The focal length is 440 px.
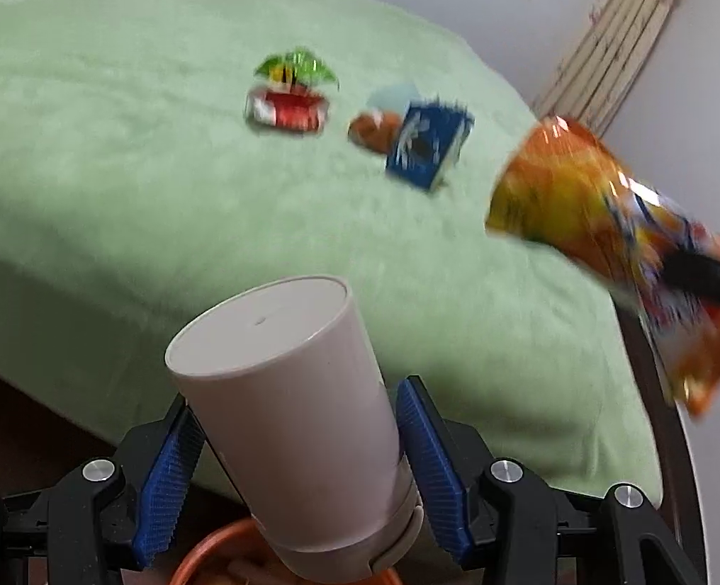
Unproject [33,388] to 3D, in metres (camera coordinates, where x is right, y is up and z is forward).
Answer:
(-0.310, -0.096, 0.328)

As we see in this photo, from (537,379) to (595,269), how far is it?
13.9 cm

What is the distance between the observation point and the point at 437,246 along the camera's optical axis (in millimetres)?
323

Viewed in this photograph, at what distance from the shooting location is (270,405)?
81 mm

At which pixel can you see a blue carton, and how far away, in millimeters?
[426, 145], 372 millimeters

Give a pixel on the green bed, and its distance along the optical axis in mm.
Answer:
(54, 142), 243 mm

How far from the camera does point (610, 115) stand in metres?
2.059

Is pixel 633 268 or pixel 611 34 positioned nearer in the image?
pixel 633 268

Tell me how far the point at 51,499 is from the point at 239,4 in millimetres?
899

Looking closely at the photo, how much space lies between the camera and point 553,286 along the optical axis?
1.198ft

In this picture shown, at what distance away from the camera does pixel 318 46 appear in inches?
24.93

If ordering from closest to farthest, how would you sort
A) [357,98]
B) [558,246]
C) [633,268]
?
[633,268] → [558,246] → [357,98]

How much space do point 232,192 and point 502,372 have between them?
0.693ft

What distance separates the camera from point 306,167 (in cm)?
33.1

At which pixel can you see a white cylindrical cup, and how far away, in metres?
(295, 425), 0.083 metres

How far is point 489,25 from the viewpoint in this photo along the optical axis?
6.632 feet

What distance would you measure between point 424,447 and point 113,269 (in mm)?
214

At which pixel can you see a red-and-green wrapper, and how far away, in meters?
[292,103], 0.358 meters

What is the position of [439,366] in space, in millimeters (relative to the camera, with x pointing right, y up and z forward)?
(48, -44, 257)

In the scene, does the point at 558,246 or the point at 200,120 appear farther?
the point at 200,120

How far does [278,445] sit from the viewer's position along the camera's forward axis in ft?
0.272
